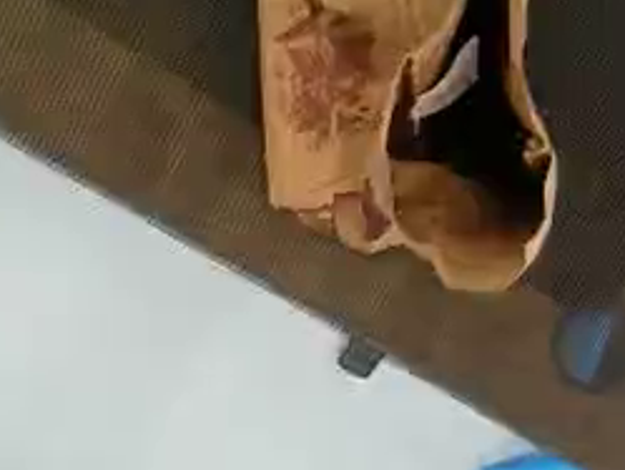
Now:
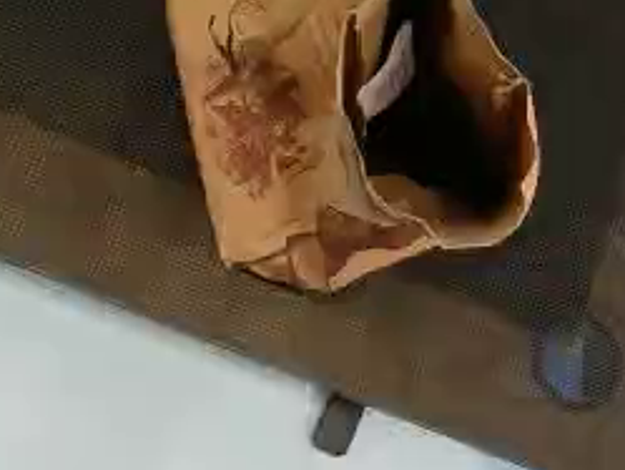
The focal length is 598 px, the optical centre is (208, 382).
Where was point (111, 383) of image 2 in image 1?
[155, 274]
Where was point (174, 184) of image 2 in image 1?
[236, 116]
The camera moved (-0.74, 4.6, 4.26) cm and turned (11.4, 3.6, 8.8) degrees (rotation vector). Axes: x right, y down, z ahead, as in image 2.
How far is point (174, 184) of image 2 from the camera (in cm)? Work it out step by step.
In image 1: (236, 116)
Lens distortion: small
Without the rotation = (236, 116) rotated by (-11.4, -3.6, -8.8) degrees = (168, 250)
Shift in y = 250 − 184 = 66 px
Pixels from centre = 250 − 382 = -132 px
Depth = (focal length × move down − pixels from centre × move ahead) ÷ shift = (598 × 4.6 − (-132) × 4.26) ÷ 66 = (2750.8 − (-562.32)) ÷ 66 = 3313.12 ÷ 66 = 50.2 cm
